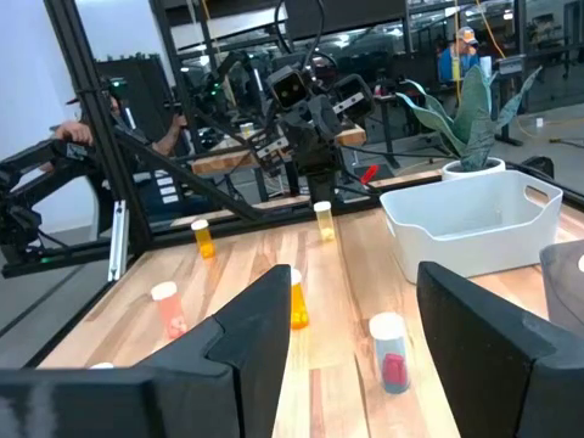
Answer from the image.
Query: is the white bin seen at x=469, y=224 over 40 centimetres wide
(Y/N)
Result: N
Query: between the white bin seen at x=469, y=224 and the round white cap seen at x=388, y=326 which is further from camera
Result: the white bin
